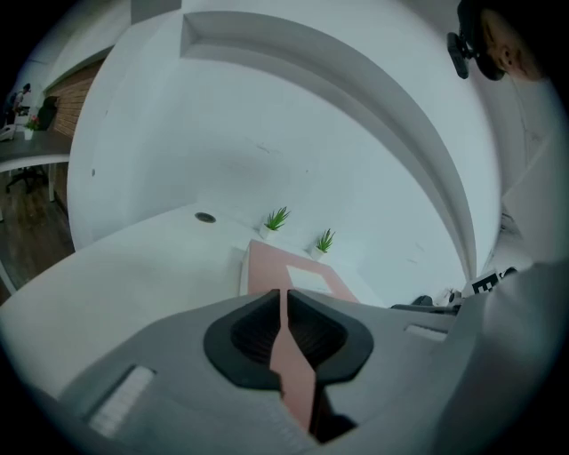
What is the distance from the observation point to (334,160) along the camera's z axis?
0.47 m

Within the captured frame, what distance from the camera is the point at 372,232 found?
0.57m

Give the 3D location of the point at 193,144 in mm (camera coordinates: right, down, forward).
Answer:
(-338, -303, 397)

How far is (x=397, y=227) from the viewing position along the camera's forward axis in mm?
584

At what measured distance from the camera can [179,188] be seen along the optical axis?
43.4 cm

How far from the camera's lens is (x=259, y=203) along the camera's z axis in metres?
0.48

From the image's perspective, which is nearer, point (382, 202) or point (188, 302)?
point (188, 302)

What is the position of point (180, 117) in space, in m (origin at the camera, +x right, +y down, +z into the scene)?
(-0.407, -0.422, 0.356)

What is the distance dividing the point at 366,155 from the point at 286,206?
405 mm

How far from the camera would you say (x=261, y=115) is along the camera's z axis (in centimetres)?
39.7

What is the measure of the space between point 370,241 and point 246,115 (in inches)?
29.58

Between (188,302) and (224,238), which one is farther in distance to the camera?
(224,238)

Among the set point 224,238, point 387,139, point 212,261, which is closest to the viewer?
point 212,261

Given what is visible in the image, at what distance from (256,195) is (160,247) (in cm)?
34.0

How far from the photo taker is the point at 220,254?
0.29m

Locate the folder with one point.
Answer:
(293, 275)

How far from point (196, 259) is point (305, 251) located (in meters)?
0.41

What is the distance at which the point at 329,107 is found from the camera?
15.97 inches
